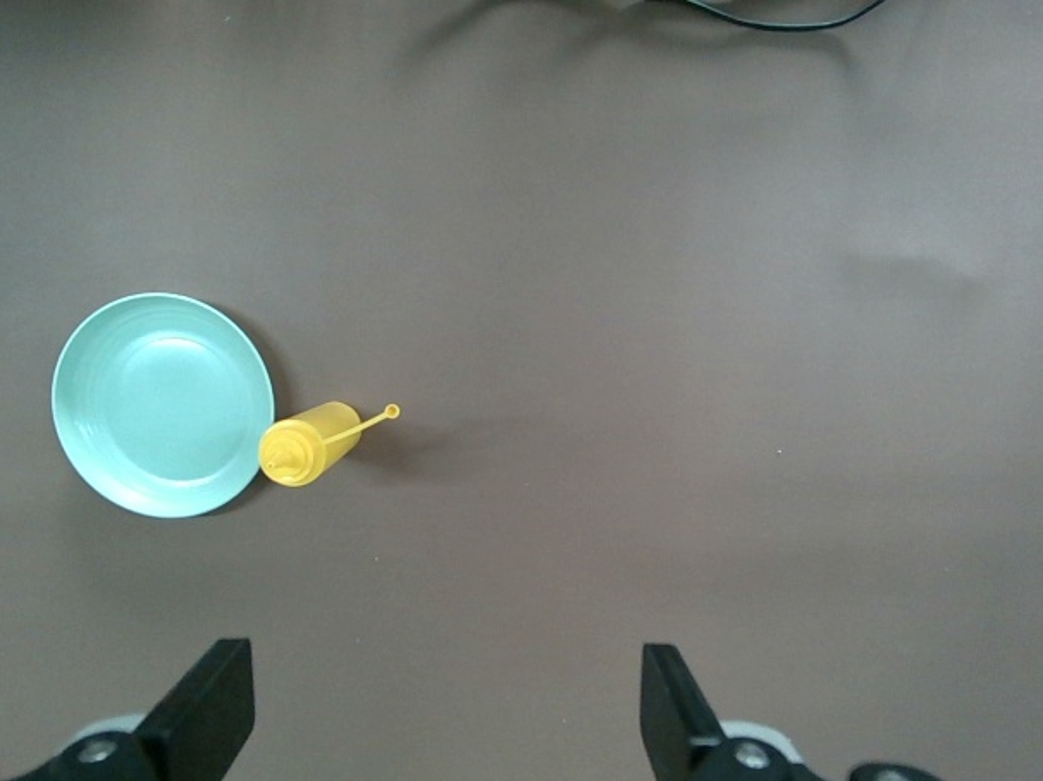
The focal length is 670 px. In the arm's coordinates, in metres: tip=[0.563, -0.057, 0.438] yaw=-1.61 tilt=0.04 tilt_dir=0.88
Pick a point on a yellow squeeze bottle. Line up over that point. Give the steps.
Yellow squeeze bottle: at (303, 446)
Spot straight below the gripper: (496, 437)
Error right in the picture ≈ -0.128 m
Error up in the picture ≈ 0.013 m
Picture right, in the arm's axes = (cos(yaw), sin(yaw)) = (cos(-1.61), sin(-1.61)) = (-0.039, -0.999)
Picture up, in the arm's axes = (-sin(yaw), cos(yaw)) = (0.999, -0.039)
Move = error right × picture right + error up × picture up = -0.128 × (-0.039, -0.999) + 0.013 × (0.999, -0.039) = (0.018, 0.127) m
Target = tip + move = (0.563, -0.057) + (0.018, 0.127) = (0.581, 0.070) m
Length of the move = √(0.018² + 0.127²) = 0.128 m
Lined up before the move (within 0.02 m)? 0.128 ≥ 0.02, so no
